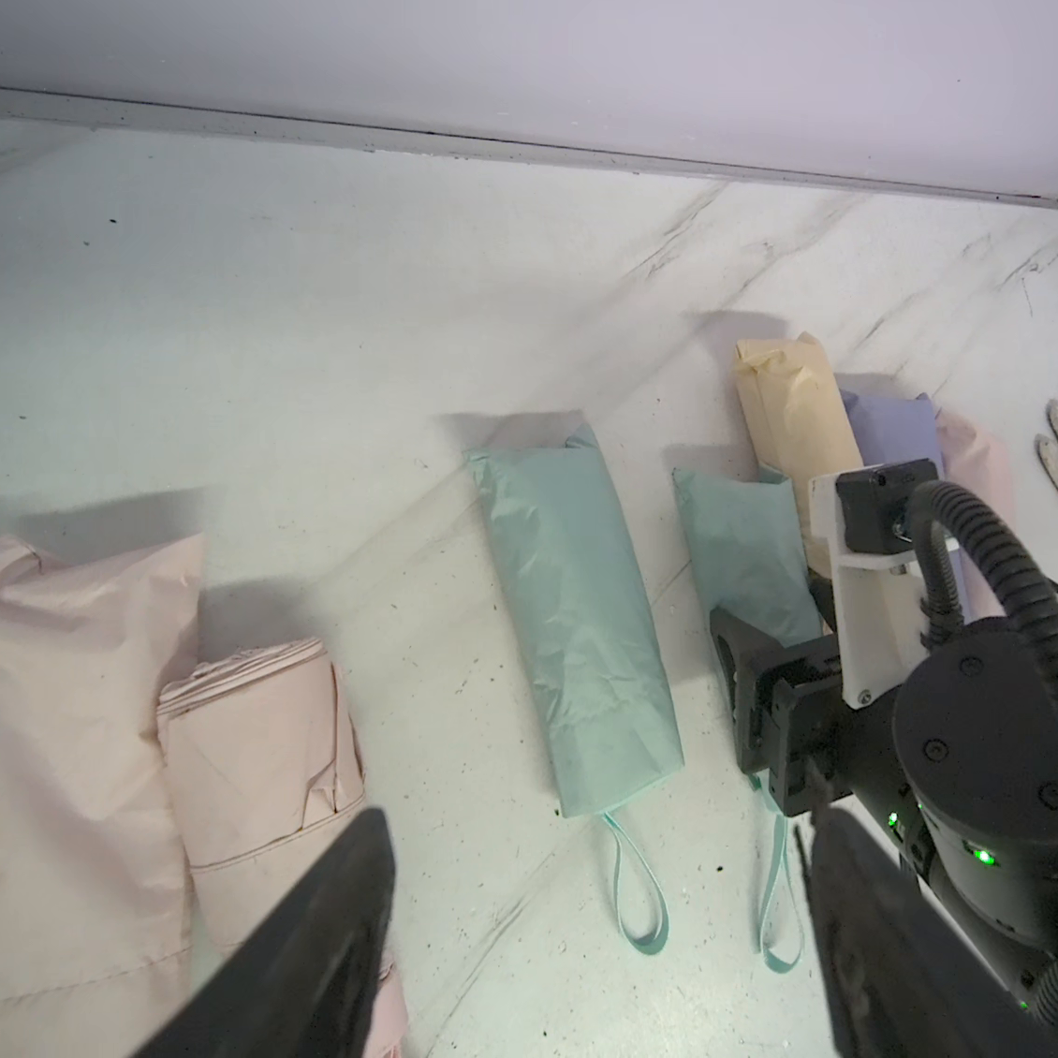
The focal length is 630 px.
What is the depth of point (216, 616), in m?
0.283
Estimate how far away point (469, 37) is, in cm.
34.5
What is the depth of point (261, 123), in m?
0.347
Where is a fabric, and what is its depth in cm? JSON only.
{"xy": [793, 408], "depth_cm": 38.4}
